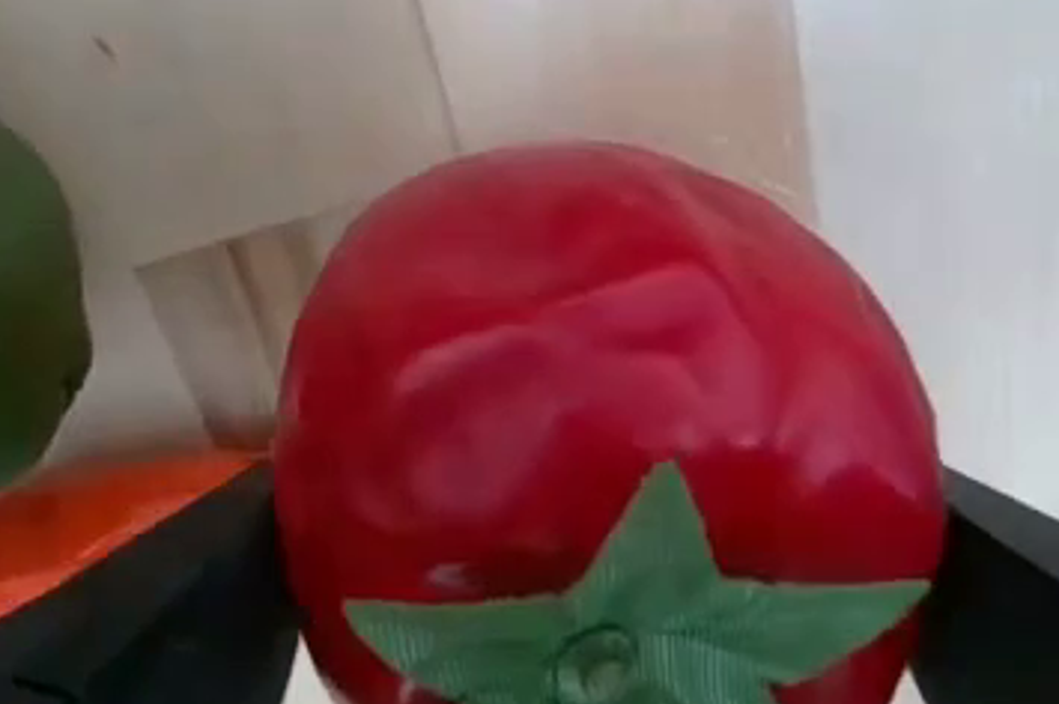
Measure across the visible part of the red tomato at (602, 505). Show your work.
Real size: about 5.8 cm
Edge pixels: (278, 505), (944, 505)
Apparent size = 944 - 278 = 666 px
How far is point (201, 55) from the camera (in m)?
0.113
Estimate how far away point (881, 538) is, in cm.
8.1
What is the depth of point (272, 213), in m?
0.122
